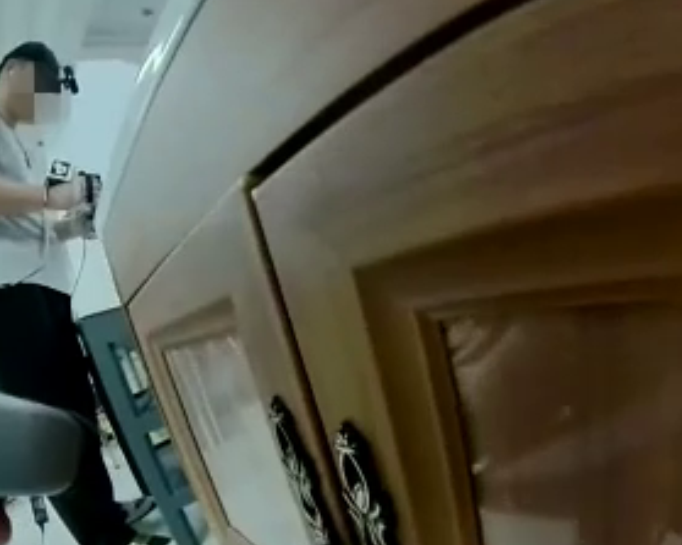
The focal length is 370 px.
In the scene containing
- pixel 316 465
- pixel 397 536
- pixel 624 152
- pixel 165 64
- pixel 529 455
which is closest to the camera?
pixel 624 152

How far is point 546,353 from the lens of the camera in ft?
0.208

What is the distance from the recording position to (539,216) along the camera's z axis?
6.0cm

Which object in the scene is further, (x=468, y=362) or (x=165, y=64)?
(x=165, y=64)

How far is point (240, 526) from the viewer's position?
245 mm

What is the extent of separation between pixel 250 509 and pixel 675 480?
0.238m

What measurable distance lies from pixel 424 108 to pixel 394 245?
0.094 ft

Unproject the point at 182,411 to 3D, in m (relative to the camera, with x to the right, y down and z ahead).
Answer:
(-0.138, 0.113, 0.283)

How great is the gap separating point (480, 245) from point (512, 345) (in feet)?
0.067

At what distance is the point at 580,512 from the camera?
6.6cm

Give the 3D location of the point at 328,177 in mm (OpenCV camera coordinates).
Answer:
(-3, -24, 96)

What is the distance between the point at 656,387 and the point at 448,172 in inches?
2.08

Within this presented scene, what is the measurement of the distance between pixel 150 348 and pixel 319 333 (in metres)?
0.250

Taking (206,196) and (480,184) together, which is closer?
(480,184)

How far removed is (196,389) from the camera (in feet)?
0.777

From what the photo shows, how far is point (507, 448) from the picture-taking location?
86mm

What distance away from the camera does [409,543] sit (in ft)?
0.316

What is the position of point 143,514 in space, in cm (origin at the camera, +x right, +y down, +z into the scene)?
(-66.4, 74.6, 92.9)

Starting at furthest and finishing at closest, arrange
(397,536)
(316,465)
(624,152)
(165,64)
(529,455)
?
1. (165,64)
2. (316,465)
3. (397,536)
4. (529,455)
5. (624,152)

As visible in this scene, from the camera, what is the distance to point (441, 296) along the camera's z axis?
78 mm

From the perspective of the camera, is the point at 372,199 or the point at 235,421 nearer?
the point at 372,199

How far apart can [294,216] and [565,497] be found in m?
0.103

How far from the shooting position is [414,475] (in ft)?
0.324
